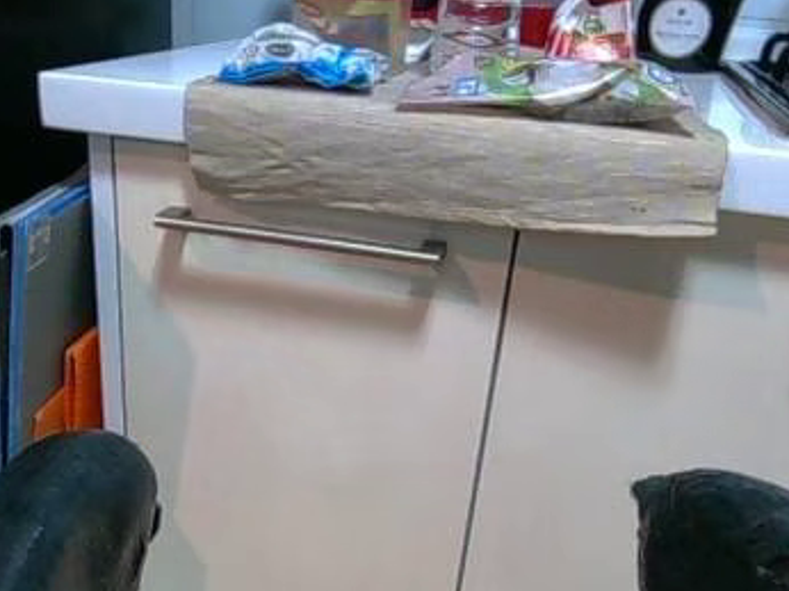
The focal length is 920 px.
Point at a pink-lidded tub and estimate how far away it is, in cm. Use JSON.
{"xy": [352, 10], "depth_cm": 67.5}
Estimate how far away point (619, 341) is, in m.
0.586
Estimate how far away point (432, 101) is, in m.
0.544
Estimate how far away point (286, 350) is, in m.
0.655
